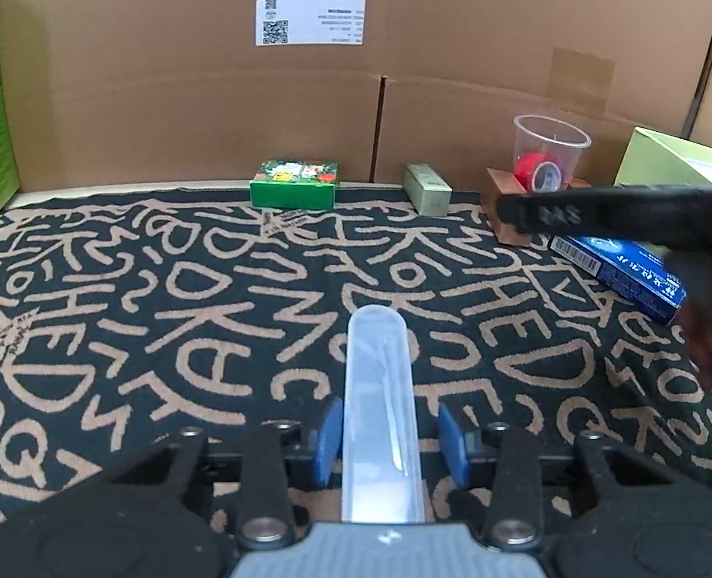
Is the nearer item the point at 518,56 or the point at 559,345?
the point at 559,345

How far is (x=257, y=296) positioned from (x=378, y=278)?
6.9 centimetres

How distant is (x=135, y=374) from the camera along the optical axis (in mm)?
171

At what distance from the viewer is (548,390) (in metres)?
0.183

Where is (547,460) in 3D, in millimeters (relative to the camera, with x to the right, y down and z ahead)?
(43, 39, 84)

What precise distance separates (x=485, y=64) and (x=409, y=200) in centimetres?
12.9

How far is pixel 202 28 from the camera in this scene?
258 millimetres

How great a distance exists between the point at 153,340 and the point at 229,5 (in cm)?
23.8

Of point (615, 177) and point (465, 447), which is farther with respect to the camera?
point (615, 177)

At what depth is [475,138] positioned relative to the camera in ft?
1.102

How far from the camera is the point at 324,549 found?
5.6cm

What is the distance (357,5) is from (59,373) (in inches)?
11.73

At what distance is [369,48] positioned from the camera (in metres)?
0.282

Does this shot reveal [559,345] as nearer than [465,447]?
No

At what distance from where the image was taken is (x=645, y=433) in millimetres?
160

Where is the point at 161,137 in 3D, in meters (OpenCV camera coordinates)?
(-0.162, -0.125, 0.309)

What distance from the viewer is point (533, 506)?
62mm

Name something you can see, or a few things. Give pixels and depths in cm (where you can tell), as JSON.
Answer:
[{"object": "cardboard wall", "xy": [216, 106], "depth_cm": 29.9}, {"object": "patterned mat", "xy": [159, 306], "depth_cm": 20.8}, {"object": "clear plastic tube", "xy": [380, 391]}, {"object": "pale green box", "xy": [427, 189], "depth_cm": 29.5}, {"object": "small green box", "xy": [294, 184], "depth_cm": 29.1}]
